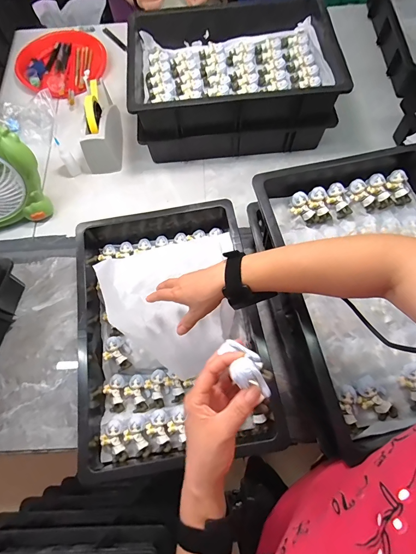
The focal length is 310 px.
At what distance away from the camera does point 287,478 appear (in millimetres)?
981

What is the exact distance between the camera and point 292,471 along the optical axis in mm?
987

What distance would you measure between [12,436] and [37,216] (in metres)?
0.436

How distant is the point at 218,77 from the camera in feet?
2.309

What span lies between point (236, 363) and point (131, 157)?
2.071ft

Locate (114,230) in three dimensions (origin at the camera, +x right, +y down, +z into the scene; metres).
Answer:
(-0.197, -0.097, 0.651)

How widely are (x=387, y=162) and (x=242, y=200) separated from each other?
0.919 ft

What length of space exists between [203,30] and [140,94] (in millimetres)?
230

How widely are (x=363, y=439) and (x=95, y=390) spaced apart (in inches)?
16.47

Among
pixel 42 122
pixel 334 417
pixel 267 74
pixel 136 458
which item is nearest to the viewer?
pixel 334 417

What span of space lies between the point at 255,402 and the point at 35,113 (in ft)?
2.894

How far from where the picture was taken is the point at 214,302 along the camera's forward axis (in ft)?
1.313

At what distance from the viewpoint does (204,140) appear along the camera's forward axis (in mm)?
693

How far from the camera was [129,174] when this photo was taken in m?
0.751

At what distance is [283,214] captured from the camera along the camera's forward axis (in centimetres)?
56.2

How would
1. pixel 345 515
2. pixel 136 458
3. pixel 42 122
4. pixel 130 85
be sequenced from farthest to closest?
pixel 42 122 > pixel 130 85 > pixel 136 458 > pixel 345 515

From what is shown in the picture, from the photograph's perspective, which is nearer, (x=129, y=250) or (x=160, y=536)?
(x=160, y=536)

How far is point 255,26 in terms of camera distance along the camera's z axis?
730 millimetres

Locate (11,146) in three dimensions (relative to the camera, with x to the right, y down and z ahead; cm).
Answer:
(-35.4, -23.6, 55.9)

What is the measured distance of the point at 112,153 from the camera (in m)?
0.701

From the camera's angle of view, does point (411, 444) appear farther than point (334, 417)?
No

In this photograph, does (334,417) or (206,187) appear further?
(206,187)

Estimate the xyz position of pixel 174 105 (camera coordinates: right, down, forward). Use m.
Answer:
(-0.066, -0.336, 0.611)
